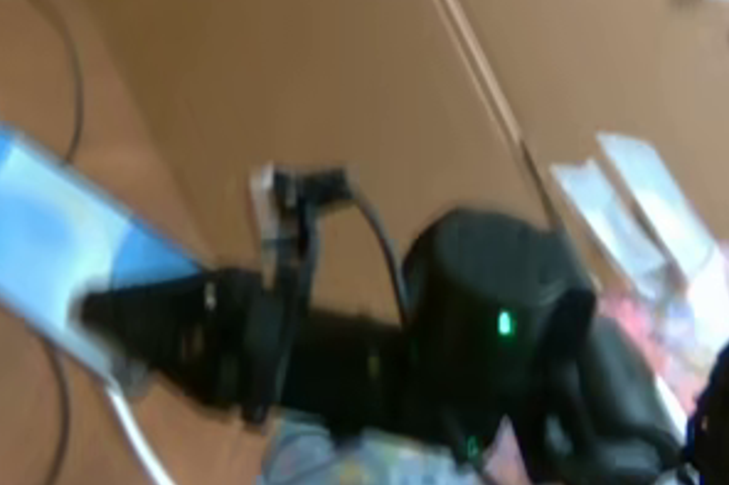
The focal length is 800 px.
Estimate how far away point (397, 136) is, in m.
1.050
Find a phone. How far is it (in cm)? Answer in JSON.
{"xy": [11, 217], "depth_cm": 41.7}
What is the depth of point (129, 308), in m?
0.393
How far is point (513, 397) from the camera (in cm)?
35.3
